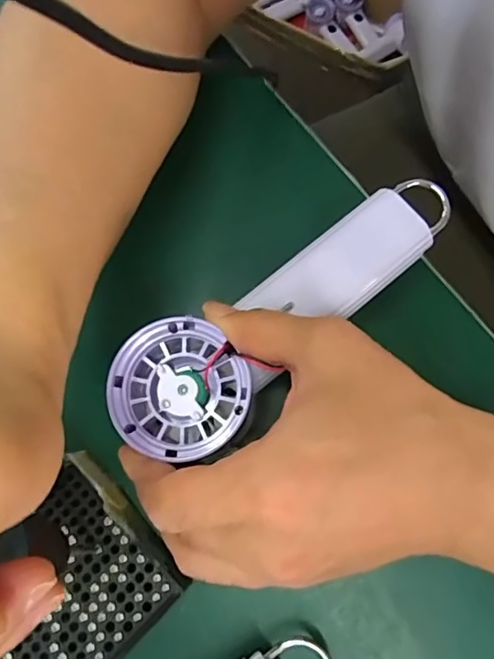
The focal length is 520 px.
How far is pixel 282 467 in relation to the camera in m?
0.176

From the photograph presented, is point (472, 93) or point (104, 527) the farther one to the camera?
point (472, 93)

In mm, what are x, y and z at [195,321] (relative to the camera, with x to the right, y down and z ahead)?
(-22, -4, 238)

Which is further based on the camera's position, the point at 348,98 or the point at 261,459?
the point at 348,98

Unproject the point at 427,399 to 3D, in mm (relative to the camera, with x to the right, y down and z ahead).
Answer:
(70, 27, 197)

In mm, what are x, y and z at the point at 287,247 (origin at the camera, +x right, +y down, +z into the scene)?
(25, -48, 309)

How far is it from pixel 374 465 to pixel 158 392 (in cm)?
10.6

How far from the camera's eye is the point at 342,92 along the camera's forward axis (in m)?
0.720

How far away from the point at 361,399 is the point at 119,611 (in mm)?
163

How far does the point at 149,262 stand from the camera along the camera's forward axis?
0.298 m

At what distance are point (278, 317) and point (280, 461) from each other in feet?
0.206

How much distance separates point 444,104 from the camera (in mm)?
335

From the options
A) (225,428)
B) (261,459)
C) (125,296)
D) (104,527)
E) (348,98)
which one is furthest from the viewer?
(348,98)

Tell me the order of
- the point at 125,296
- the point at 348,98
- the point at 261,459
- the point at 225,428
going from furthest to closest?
1. the point at 348,98
2. the point at 125,296
3. the point at 225,428
4. the point at 261,459

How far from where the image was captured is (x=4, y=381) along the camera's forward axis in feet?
0.492

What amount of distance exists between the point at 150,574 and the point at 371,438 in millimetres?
142

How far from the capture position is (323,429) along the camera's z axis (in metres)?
0.181

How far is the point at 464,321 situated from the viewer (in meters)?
0.279

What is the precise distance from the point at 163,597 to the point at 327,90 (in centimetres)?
67.1

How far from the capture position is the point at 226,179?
0.304m

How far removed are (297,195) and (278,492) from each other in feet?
0.627

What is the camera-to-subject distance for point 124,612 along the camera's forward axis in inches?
10.02

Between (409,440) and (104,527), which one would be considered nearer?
(409,440)
